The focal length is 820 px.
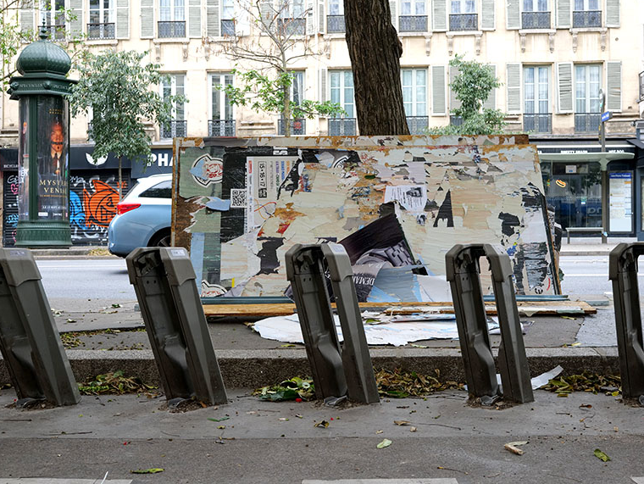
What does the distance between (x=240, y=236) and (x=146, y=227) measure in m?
6.21

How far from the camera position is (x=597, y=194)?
93.7 feet

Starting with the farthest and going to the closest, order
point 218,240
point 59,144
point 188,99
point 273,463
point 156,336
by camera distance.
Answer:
point 188,99 > point 59,144 > point 218,240 > point 156,336 > point 273,463

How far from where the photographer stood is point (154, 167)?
28.7 metres

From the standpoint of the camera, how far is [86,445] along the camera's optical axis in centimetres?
393

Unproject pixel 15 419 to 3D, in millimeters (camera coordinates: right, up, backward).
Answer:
(-1659, -959, -4463)

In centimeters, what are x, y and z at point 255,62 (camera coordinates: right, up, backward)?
(-237, 640, -2937)

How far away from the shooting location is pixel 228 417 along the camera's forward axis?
4420 mm

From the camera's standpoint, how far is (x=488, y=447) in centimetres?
381

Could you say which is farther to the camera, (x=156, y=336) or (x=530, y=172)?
(x=530, y=172)

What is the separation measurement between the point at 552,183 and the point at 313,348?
25.2 m

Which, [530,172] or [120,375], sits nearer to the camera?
[120,375]

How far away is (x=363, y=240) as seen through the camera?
729cm

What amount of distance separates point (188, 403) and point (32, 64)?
9.96m

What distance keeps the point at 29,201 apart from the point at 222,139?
6.93 meters

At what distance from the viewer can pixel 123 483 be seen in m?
3.37

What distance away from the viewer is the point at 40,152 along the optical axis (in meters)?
13.0

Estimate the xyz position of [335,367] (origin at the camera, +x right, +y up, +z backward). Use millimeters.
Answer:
(73, -697, -4581)

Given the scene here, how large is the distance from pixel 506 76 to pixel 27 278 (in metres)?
26.6

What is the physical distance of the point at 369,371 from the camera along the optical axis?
14.9ft

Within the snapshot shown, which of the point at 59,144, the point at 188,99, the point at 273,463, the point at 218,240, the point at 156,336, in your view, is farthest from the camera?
the point at 188,99

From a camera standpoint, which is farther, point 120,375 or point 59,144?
point 59,144

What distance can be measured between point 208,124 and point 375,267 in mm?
23060
